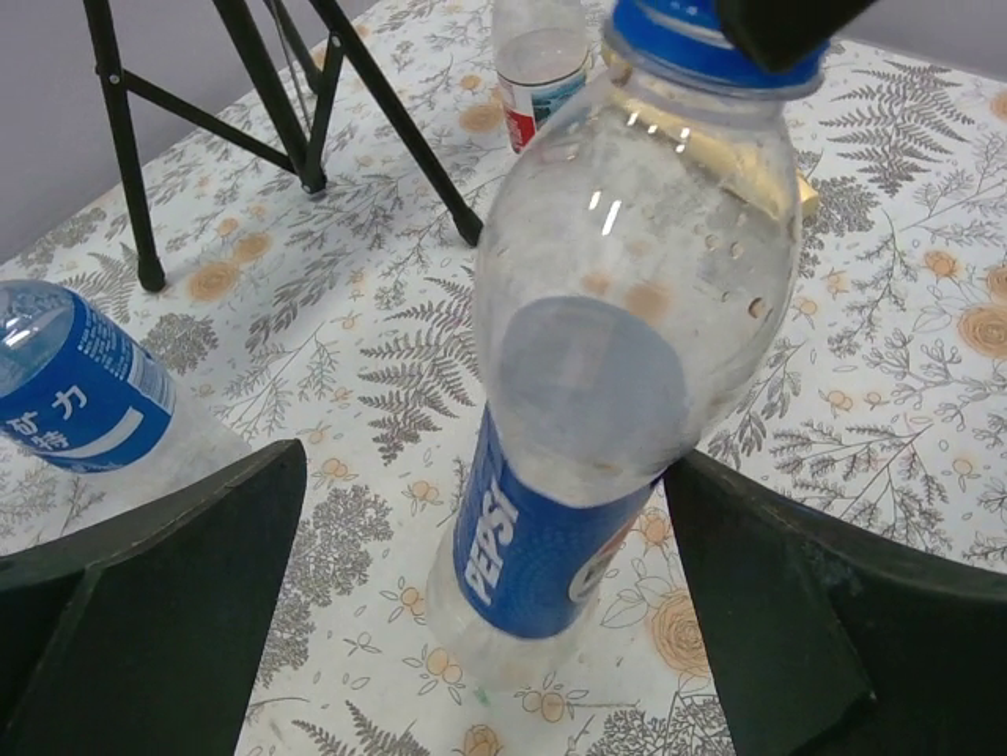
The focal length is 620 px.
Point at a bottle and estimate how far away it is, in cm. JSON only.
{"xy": [641, 240], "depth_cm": 9.2}
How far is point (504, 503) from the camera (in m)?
0.141
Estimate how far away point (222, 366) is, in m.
0.431
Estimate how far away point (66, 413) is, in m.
0.247
